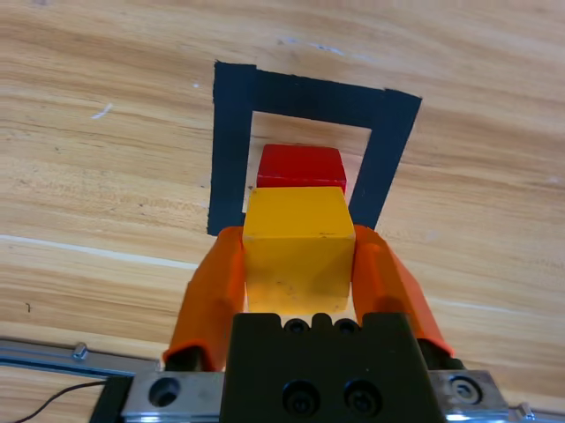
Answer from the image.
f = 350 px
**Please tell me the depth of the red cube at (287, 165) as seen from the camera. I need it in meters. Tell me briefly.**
From where the picture was taken, the red cube at (287, 165) is about 0.166 m away.

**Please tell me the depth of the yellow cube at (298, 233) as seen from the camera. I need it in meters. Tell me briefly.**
From where the picture was taken, the yellow cube at (298, 233) is about 0.127 m away.

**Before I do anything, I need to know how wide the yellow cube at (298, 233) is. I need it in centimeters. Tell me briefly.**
A gripper closing on the yellow cube at (298, 233) needs an opening of about 4.0 cm.

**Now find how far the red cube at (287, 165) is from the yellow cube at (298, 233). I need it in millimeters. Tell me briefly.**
From the yellow cube at (298, 233) to the red cube at (287, 165) it is 50 mm.

